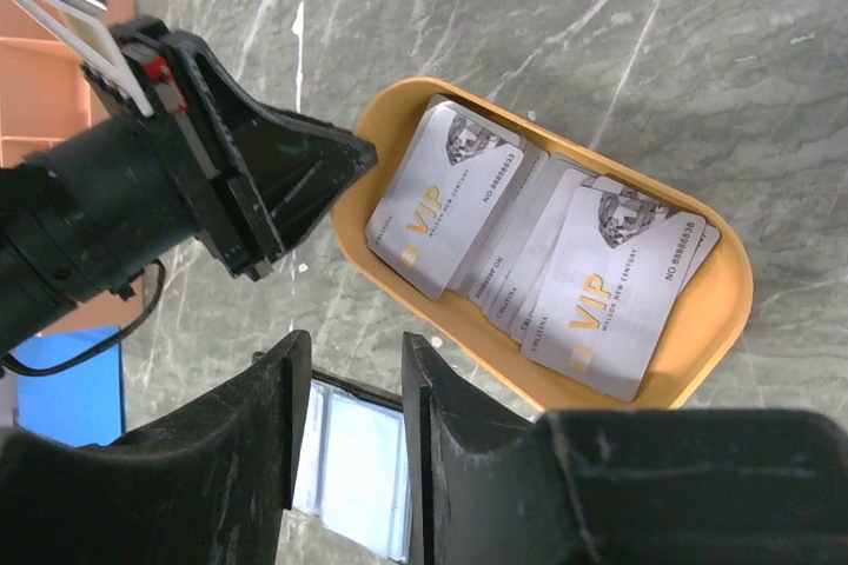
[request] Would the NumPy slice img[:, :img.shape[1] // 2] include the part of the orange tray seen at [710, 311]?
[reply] no
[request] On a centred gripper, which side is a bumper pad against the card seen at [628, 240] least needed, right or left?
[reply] left
